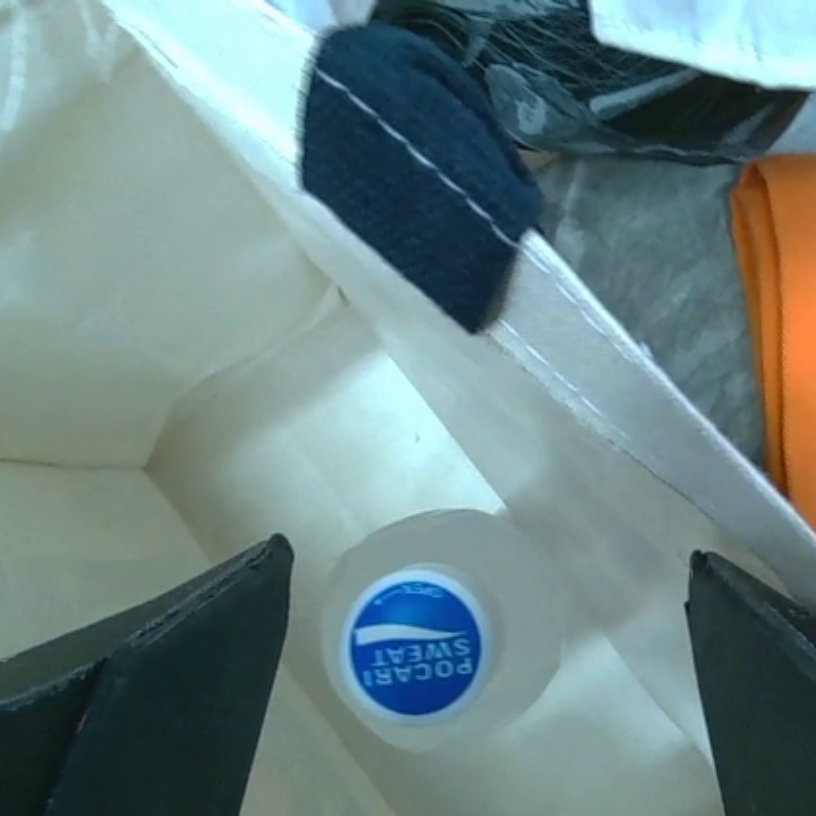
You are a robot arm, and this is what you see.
Question: In the image, going from the canvas bag @ x=163, y=369 to the Pocari Sweat bottle @ x=446, y=610, is the direction up or down?
Answer: Down

Question: In the photo, does the blue cap @ x=414, y=635 lie right or left of the canvas bag @ x=163, y=369?
Answer: Right

Question: With respect to the camera, is the canvas bag @ x=163, y=369 moved farther or closer when it's brought to the Pocari Sweat bottle @ x=446, y=610?
Answer: Closer

Question: Which way does the blue cap @ x=414, y=635 need to move relative to the camera to reach the canvas bag @ x=163, y=369, farther or closer?
Answer: Farther

Question: From this view, does the blue cap @ x=414, y=635 appear wider than 1.7 centimetres? Reply YES or NO.
Answer: YES

Question: Left or right: which way does the canvas bag @ x=163, y=369 travel to reach the Pocari Sweat bottle @ x=446, y=610 in this shot?
Answer: Right

Question: Vertically in the frame, which direction is the canvas bag @ x=163, y=369 from the blue cap @ x=414, y=635: down or up?
Answer: Up

